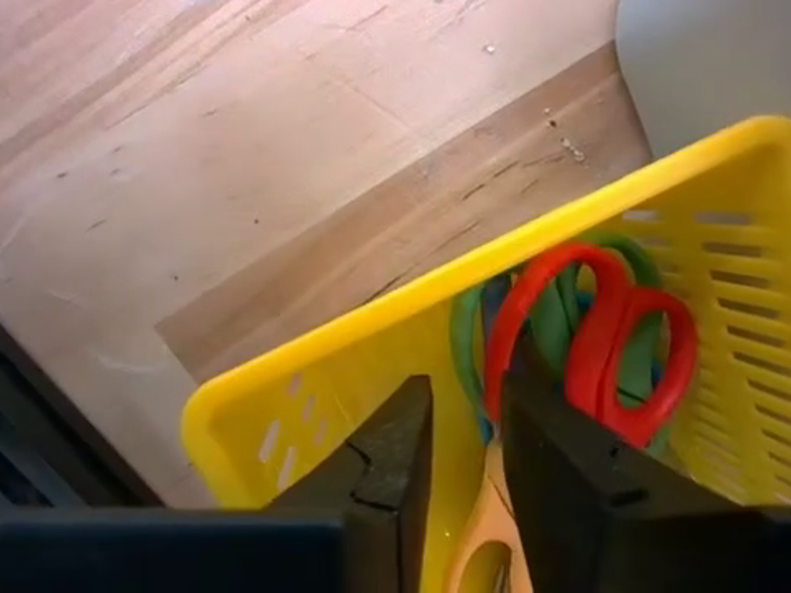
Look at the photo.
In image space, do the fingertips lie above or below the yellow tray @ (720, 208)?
below
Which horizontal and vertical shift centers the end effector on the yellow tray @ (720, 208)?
right by 4.9 cm and up by 3.7 cm
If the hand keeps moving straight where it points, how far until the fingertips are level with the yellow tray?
roughly 0.7 cm
